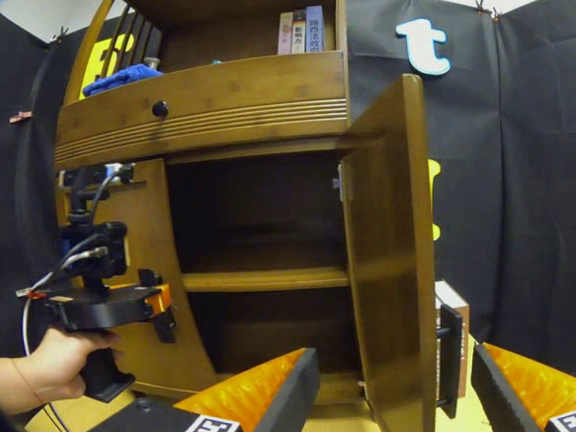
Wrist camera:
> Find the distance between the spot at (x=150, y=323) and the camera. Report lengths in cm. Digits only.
52.0
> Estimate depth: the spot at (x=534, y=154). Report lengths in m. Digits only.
0.809
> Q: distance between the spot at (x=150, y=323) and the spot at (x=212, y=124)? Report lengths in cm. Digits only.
40.2
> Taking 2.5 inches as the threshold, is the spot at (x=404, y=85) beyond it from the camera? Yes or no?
yes
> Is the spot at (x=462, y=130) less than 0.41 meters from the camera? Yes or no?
no
